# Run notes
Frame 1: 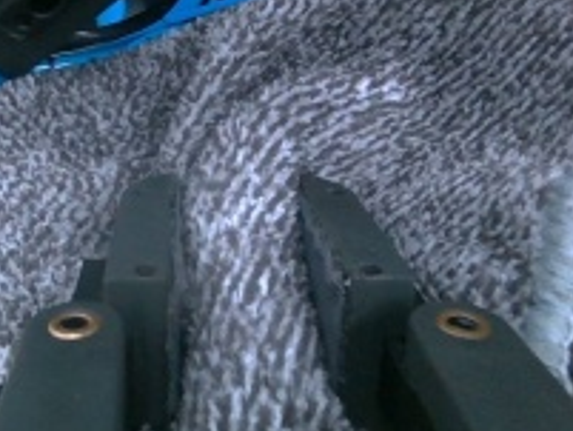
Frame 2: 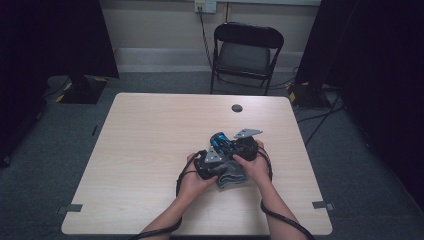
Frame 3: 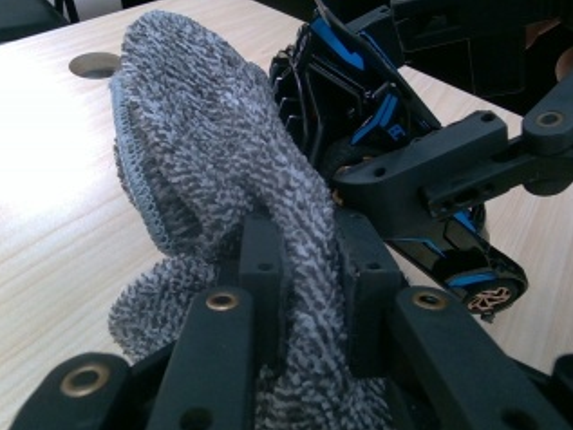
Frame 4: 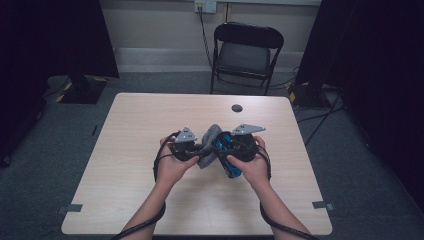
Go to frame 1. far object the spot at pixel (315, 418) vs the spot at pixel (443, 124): spot at pixel (443, 124)
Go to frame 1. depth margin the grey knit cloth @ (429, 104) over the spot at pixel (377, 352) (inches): 1.0
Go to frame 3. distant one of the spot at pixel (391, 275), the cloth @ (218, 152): cloth @ (218, 152)
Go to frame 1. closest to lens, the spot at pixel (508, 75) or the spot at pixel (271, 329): spot at pixel (271, 329)
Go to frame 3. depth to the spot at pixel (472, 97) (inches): 16.6
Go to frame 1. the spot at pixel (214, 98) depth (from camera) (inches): 3.8
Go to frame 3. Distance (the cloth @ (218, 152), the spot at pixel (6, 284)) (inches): 7.0
